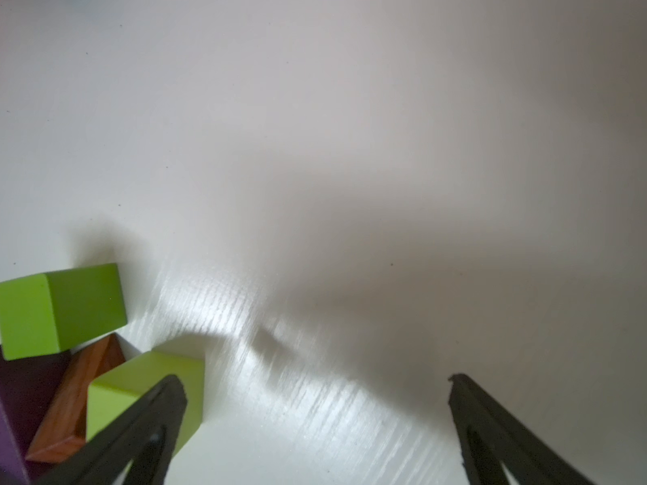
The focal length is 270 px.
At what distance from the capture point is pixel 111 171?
0.400ft

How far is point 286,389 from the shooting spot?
0.119 meters

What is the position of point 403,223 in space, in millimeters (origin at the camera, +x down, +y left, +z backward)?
(-7, -31, -110)

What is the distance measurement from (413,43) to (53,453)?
0.681 feet

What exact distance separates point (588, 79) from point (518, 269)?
0.221ft

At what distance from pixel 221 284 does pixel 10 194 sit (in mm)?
122

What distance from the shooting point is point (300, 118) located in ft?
0.366

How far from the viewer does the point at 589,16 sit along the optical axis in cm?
10.1

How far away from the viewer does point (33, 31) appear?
0.125 metres

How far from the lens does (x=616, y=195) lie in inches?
4.03

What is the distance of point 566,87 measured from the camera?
0.103 metres

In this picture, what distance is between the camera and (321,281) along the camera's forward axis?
115 mm

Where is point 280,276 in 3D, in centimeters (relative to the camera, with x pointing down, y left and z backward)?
(1.4, 1.9, -11.7)

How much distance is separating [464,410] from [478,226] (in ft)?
0.199

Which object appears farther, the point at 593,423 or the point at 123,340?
the point at 123,340

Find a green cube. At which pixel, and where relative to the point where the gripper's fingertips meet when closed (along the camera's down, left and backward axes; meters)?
[126,373], offset (-0.001, 0.074, -0.009)
